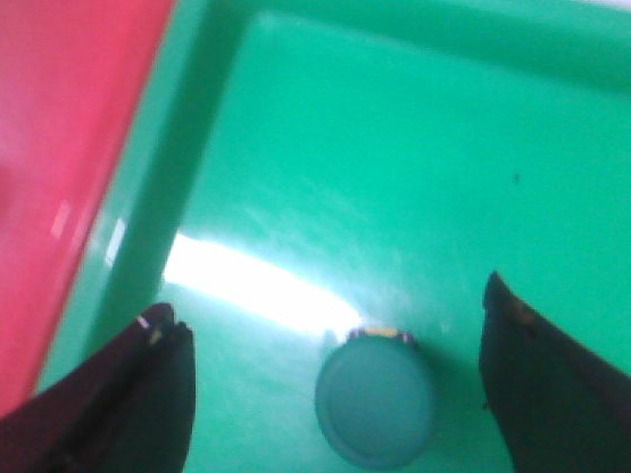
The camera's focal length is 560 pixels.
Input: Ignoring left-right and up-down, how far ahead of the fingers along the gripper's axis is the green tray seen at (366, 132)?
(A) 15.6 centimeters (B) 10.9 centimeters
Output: (A)
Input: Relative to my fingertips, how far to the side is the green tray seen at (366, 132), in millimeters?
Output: right by 17 millimeters
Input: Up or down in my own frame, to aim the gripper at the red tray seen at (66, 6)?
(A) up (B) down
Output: (A)
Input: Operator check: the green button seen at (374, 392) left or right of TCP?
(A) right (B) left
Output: (A)
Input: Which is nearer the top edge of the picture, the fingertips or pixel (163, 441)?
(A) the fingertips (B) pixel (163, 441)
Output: (A)
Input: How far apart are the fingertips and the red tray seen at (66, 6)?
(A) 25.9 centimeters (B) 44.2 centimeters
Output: (A)
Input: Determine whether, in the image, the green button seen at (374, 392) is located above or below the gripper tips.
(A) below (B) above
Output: (A)
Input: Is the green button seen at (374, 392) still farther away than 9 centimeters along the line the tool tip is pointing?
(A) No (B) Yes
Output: (A)
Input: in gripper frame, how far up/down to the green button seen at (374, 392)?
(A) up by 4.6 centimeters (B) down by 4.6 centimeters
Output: (B)
